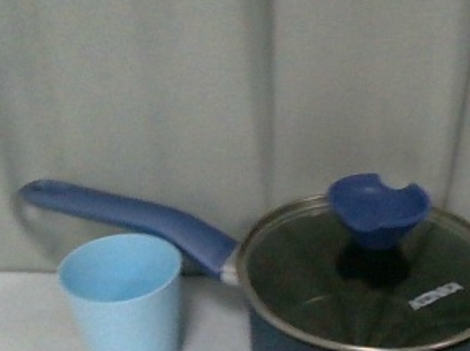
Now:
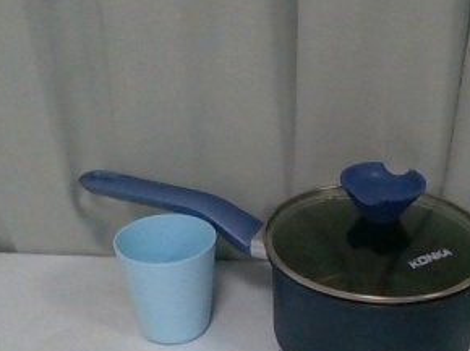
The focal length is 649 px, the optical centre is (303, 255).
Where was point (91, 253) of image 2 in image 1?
[42, 269]
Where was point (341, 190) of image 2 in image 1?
[328, 206]
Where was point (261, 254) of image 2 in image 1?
[235, 283]
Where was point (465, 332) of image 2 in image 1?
out of view
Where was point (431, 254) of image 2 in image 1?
[437, 290]
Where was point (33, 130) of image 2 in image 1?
out of view
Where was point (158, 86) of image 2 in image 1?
[107, 83]
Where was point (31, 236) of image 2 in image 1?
out of view
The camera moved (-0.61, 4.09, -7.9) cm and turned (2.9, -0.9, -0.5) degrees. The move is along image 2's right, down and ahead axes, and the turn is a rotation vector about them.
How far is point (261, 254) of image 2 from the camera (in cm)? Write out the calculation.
Same point in image 1: (235, 283)
Lens distortion: small
Without the rotation = (235, 283) rotated by (-2.9, 0.9, 0.5) degrees = (245, 315)
Disparity in y = 315 − 254 = 61 px
Pixels from centre = 315 − 255 = 60 px
Depth = (focal length × move down − pixels from centre × move ahead) / disparity = (649 × 4.09 − 60 × (-7.9)) / 61 = (2654.41 − (-474)) / 61 = 3128.41 / 61 = 51.3 cm
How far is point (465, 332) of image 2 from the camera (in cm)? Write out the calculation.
Same point in image 1: out of view, so can't triangulate
Depth ≈ 48.3 cm
